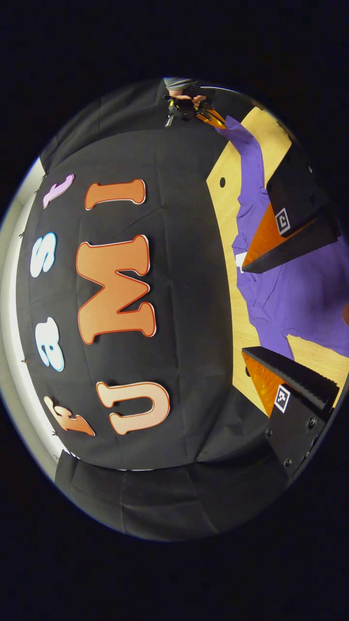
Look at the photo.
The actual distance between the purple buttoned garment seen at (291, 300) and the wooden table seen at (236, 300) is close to 0.350 metres.
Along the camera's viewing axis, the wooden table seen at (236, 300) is 0.687 metres out.
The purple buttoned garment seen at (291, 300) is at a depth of 0.345 metres.
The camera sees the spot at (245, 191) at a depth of 0.414 metres.
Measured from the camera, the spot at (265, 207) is 0.352 metres away.
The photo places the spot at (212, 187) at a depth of 0.662 metres.
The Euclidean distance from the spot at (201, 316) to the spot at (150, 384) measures 0.379 metres.
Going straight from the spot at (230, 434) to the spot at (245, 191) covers 1.234 metres.
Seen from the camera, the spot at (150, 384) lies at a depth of 0.584 metres.
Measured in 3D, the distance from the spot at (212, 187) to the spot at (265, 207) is 0.487 metres.
